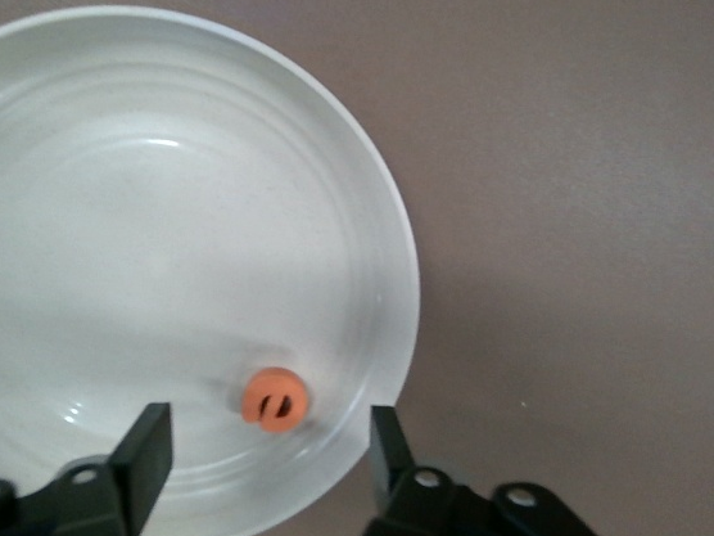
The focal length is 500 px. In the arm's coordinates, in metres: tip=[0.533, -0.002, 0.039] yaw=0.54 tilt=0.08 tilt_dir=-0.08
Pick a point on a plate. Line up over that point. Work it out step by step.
Plate: pixel (141, 211)
Going straight down, the gripper lands at: (272, 386)
Gap right in the image: about -0.047 m
Gap up in the image: about 0.069 m
Image right, in the arm's axes = (cos(yaw), sin(yaw)) = (cos(0.54), sin(0.54)) = (0.858, 0.514)
Image up, in the arm's axes = (-sin(yaw), cos(yaw)) = (-0.514, 0.858)
Move = gap right * image right + gap up * image up = -0.047 * (0.858, 0.514) + 0.069 * (-0.514, 0.858) = (-0.076, 0.035) m
New position = tip + move = (0.533, -0.002) + (-0.076, 0.035) = (0.457, 0.033) m
Length of the move = sqrt((-0.076)^2 + 0.035^2) = 0.084 m
Already lined up (within 0.02 m)? 0.084 >= 0.02, so no
